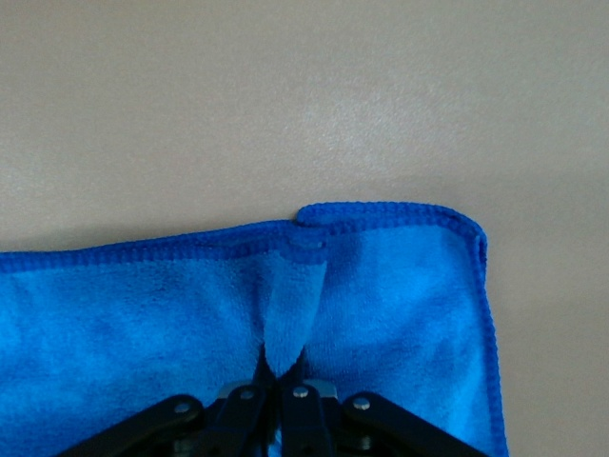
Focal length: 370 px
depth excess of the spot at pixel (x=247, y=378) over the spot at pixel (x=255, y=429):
43 mm
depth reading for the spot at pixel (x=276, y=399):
130 mm
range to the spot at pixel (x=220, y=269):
146 mm
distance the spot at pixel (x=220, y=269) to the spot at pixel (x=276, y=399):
53 mm
